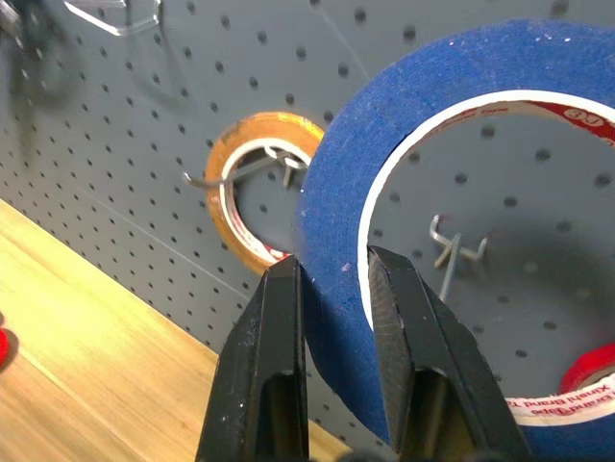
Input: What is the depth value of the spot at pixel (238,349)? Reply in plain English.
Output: From the lens, the spot at pixel (238,349) is about 6.8 centimetres away.
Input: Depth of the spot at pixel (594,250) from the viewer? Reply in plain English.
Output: The spot at pixel (594,250) lies at roughly 16.8 centimetres from the camera.
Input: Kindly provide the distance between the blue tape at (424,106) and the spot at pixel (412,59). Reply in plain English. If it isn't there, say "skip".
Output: A straight line from the blue tape at (424,106) to the spot at pixel (412,59) would be 1.3 centimetres long.
